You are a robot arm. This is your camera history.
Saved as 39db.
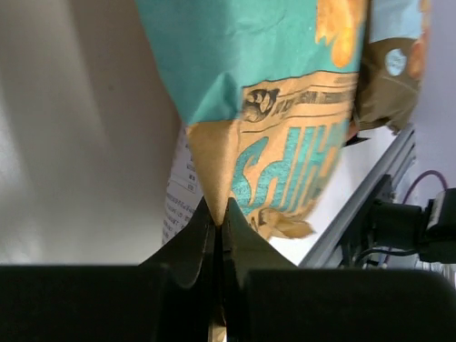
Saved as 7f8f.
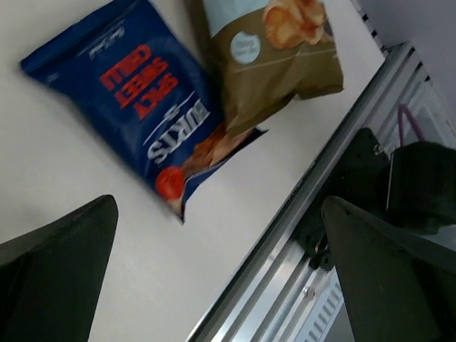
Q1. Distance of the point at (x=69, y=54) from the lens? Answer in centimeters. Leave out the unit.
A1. 26.9

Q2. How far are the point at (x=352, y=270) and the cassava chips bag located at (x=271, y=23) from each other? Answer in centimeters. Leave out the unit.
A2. 25.7

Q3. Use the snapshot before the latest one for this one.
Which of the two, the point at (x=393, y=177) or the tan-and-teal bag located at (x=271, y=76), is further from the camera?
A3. point at (x=393, y=177)

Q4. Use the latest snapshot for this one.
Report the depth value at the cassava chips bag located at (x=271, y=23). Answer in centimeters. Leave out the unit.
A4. 31.5

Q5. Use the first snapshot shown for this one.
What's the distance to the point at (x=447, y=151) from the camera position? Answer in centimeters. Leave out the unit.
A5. 70.7

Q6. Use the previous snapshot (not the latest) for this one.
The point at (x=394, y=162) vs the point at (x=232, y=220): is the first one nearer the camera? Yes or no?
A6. No.

